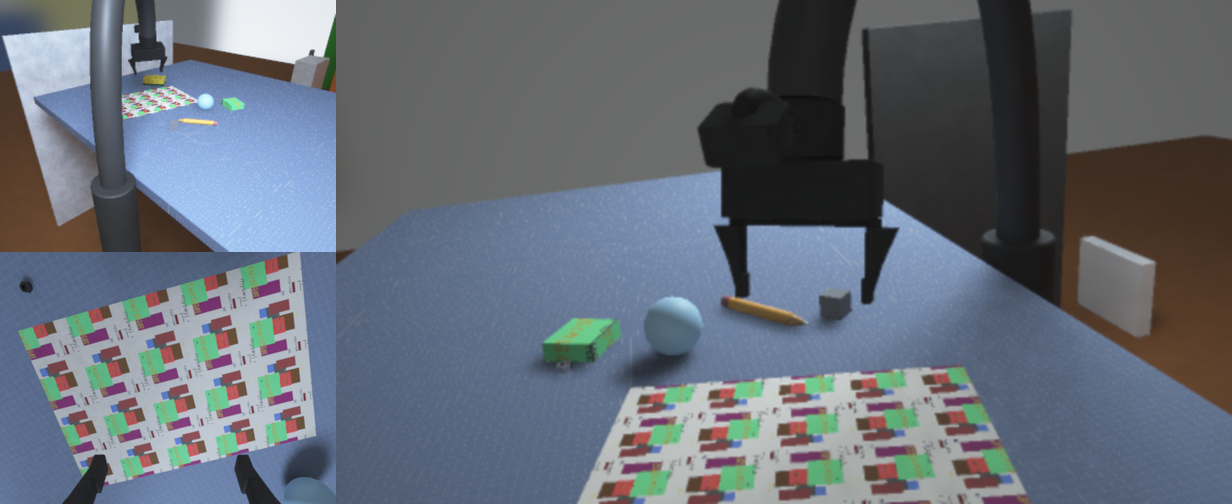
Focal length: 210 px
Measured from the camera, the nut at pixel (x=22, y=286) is 208 mm away.
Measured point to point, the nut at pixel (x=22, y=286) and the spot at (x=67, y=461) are 203 mm apart.
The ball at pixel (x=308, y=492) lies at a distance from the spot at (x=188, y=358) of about 203 mm.
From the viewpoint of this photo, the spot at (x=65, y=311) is 218 mm away.
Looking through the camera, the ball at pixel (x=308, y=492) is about 237 mm away.
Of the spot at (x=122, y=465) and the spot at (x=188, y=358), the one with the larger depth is the spot at (x=122, y=465).
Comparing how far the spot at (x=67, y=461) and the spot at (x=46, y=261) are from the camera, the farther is the spot at (x=67, y=461).
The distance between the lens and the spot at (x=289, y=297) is 217 mm.
